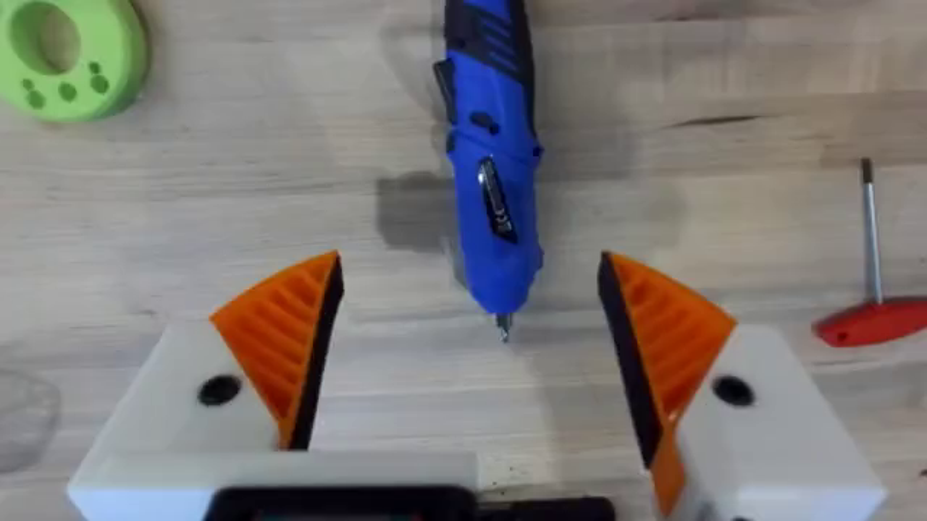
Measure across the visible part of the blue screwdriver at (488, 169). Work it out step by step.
Actual span ≈ 4.7 cm
Endpoints: (454, 173), (537, 164)
Span in pixels = sqrt((537 - 454)^2 + (173 - 164)^2) = 83 px
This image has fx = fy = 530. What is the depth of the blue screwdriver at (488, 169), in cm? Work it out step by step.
Depth = focal length * actual span / span in pixels = 530 * 4.7 / 83 = 30.0 cm
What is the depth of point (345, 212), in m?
0.338
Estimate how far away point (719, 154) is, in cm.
33.3
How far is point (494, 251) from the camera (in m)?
0.303
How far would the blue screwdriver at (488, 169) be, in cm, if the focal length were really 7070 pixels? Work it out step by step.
Depth = focal length * actual span / span in pixels = 7070 * 4.7 / 83 = 400.3 cm
